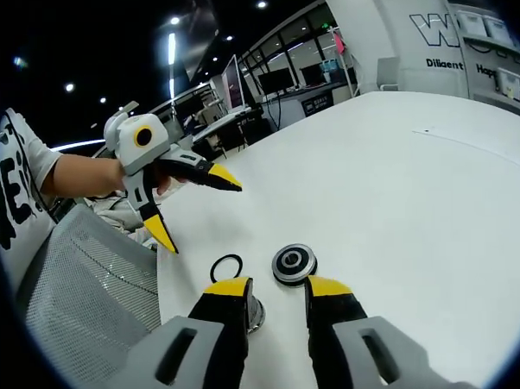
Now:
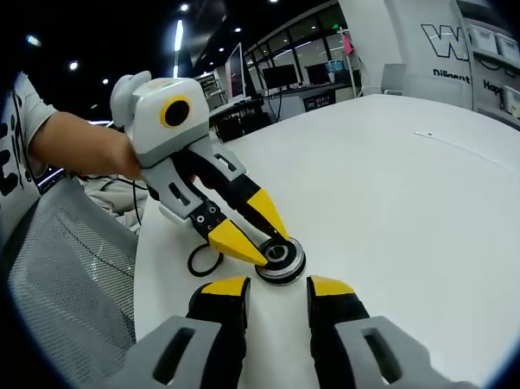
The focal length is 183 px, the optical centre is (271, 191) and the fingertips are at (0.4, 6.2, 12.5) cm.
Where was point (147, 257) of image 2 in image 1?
[169, 270]
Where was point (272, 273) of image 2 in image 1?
[287, 277]
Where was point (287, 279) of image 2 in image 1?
[301, 281]
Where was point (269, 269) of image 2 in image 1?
[284, 274]
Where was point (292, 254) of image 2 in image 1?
[305, 259]
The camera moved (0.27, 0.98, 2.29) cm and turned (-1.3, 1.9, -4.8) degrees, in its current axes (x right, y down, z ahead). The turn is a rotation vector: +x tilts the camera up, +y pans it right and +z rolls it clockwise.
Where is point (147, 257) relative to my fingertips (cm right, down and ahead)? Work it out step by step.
Same point in image 1: (169, 270)
Lens distortion: too large to triangulate
Depth by eye ~ 20.8 cm
Right of the camera ~ -18.0 cm
Down from the camera ~ 9.5 cm
Offset = (right, down, depth) - fingertips = (-18.0, 9.5, 20.8) - (0.4, 6.2, 12.5) = (-18.4, 3.3, 8.3) cm
Would closing now pinch that exact spot? no
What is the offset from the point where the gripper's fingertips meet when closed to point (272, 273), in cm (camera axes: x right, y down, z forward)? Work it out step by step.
Same point in image 1: (287, 277)
Lens distortion: small
Without the rotation = (287, 277) rotated by (1.3, -1.9, 4.8) degrees = (274, 273)
Shift in x = 274 - 272 = 2 px, too small to triangulate
Depth by eye ~ 13.2 cm
Right of the camera ~ 0.1 cm
Down from the camera ~ 6.4 cm
Offset = (right, down, depth) - fingertips = (0.1, 6.4, 13.2) - (0.4, 6.2, 12.5) = (-0.3, 0.2, 0.7) cm
Would closing now pinch that exact spot? maybe
